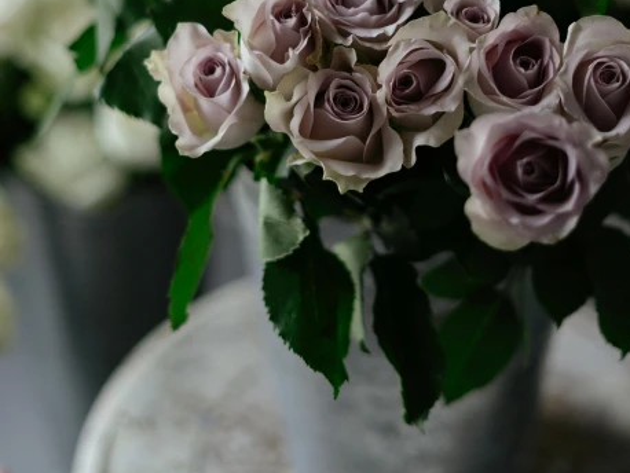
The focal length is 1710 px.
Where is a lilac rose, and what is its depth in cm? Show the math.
Pixel: (527, 176)
Opposite edges: (471, 191), (605, 156)
Span in pixels = sqrt((605 - 471)**2 + (191 - 156)**2) = 138 px
Actual span ~ 4.9 cm
Distance from the camera = focal length * actual span / span in pixels = 1710 * 4.9 / 138 = 60.7 cm
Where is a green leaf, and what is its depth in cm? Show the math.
Pixel: (407, 334)
Opposite edges: (389, 256), (427, 417)
Span in pixels = sqrt((427 - 389)**2 + (417 - 256)**2) = 165 px
Actual span ~ 6.9 cm
Distance from the camera = focal length * actual span / span in pixels = 1710 * 6.9 / 165 = 71.5 cm
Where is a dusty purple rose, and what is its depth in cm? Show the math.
Pixel: (425, 81)
Opposite edges: (410, 167), (433, 14)
Span in pixels = sqrt((433 - 410)**2 + (167 - 14)**2) = 155 px
Actual span ~ 5.6 cm
Distance from the camera = focal length * actual span / span in pixels = 1710 * 5.6 / 155 = 61.8 cm
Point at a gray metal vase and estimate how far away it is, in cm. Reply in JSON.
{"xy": [398, 457], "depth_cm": 81.7}
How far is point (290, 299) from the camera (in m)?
0.680
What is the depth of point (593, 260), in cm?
70.4
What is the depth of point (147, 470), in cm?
94.1
